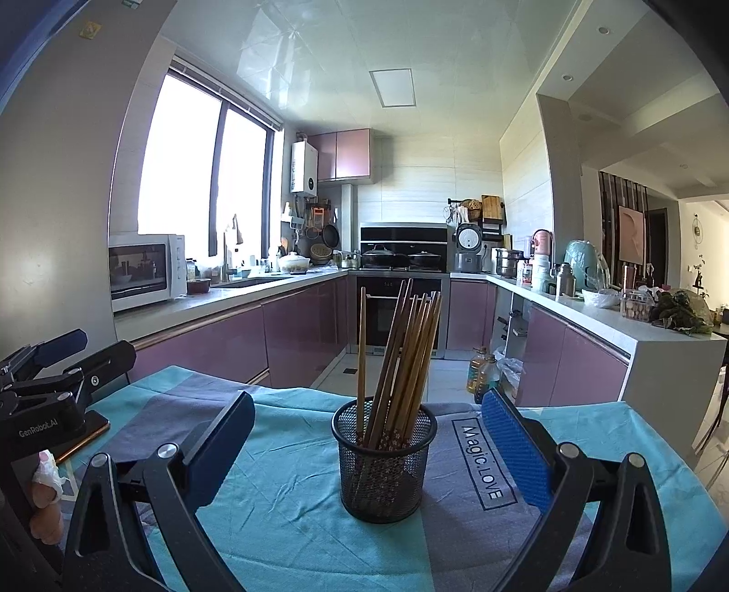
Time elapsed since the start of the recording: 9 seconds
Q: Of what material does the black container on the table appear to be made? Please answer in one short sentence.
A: The container appears to be made of metal mesh.
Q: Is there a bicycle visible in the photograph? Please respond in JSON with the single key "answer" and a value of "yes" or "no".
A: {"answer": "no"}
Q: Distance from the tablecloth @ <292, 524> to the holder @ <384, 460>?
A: 0.112 metres
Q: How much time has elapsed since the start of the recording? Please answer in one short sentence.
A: The time elapsed since the start of the recording is 9 seconds.
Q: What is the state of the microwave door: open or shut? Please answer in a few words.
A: It is shut.
